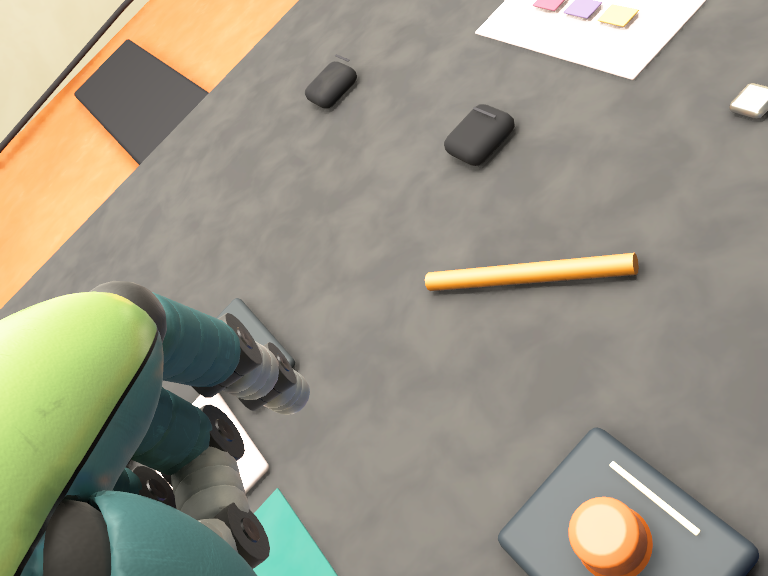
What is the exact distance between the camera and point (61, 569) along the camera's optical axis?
8.5cm

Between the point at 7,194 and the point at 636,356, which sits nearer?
the point at 636,356

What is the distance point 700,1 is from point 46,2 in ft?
7.401

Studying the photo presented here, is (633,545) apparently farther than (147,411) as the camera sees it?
Yes

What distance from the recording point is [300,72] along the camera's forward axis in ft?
3.111

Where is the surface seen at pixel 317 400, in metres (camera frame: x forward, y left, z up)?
(0.625, 0.057, -0.097)

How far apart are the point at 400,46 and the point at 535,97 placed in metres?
0.234

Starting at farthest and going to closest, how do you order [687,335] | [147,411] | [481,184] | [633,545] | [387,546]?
[481,184] > [387,546] > [687,335] > [633,545] > [147,411]

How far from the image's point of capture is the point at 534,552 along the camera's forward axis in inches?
17.49

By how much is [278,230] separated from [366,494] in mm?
338

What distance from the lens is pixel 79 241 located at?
1.015 m

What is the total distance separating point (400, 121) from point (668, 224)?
0.335m

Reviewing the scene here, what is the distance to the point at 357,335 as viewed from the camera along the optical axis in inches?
25.27

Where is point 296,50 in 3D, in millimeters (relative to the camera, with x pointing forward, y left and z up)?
(986, 119, 322)

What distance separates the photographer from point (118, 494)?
0.098 meters

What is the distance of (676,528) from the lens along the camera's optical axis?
1.347ft

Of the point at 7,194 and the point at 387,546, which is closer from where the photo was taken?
the point at 387,546

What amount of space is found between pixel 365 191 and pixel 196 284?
223 millimetres

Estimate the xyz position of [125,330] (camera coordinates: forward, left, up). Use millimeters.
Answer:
(121, 43, -7)

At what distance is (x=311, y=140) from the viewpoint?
84.8cm

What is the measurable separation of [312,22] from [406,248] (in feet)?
1.599

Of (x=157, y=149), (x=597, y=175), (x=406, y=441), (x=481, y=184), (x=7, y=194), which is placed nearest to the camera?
(x=406, y=441)

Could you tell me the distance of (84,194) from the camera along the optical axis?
1.152m
